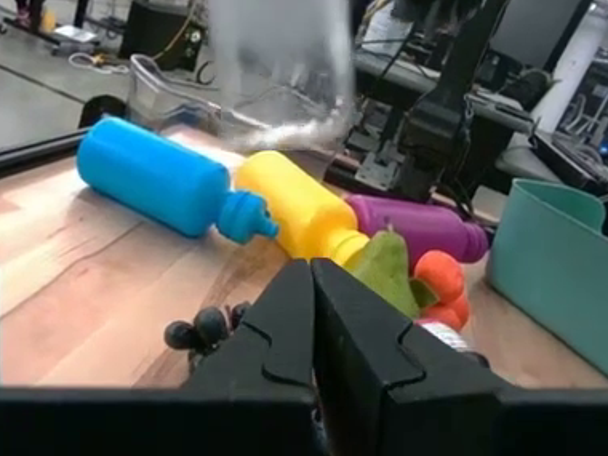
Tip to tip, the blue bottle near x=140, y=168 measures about 19.8 centimeters.
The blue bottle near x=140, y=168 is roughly 7.1 centimeters across.
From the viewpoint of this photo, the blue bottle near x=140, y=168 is 47.1 centimeters away.
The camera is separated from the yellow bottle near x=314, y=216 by 46.7 centimeters.
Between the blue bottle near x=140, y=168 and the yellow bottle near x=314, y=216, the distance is 16.4 centimeters.
